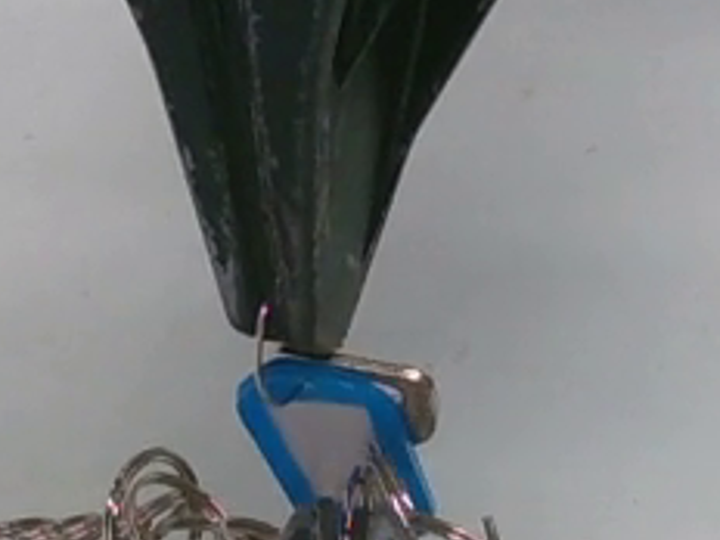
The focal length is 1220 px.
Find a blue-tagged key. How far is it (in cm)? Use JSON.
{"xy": [324, 417], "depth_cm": 15.1}
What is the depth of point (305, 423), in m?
0.152
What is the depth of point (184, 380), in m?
0.277
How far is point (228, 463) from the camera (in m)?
0.265
